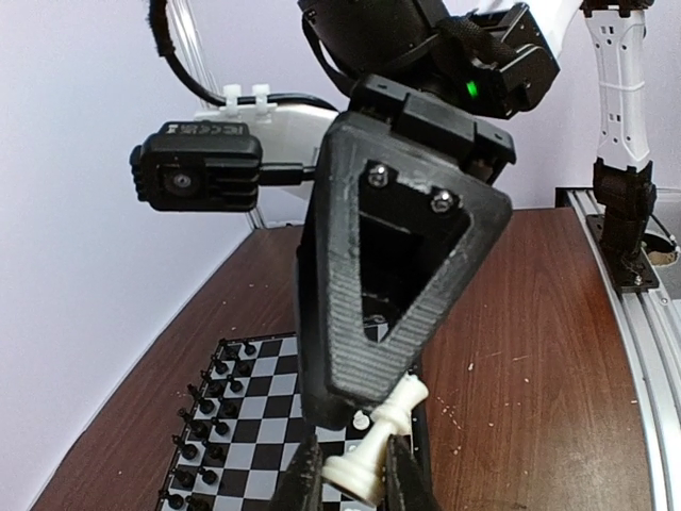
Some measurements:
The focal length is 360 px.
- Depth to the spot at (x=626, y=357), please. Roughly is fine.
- Approximately 31 cm.
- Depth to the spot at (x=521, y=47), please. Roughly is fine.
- Approximately 17 cm.
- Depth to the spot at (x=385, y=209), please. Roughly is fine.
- Approximately 11 cm.
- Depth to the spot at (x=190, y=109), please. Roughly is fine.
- Approximately 69 cm.
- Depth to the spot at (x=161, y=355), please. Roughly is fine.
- Approximately 53 cm.
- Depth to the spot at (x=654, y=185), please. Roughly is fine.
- Approximately 34 cm.
